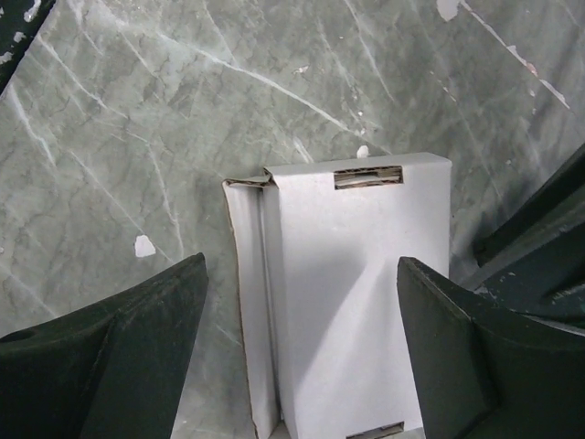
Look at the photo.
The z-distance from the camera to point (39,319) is 17.5 centimetres.
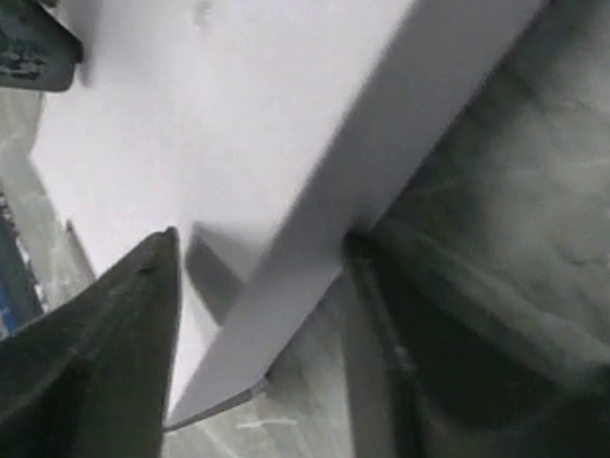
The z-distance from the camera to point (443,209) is 13.5 centimetres.
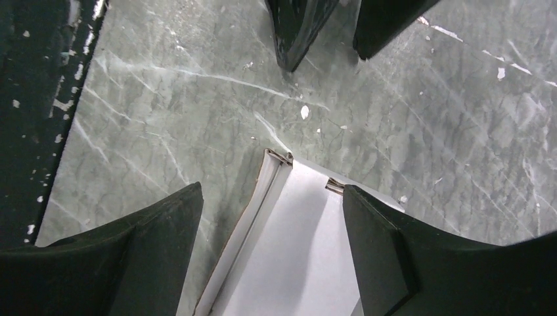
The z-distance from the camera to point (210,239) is 19.4 centimetres.
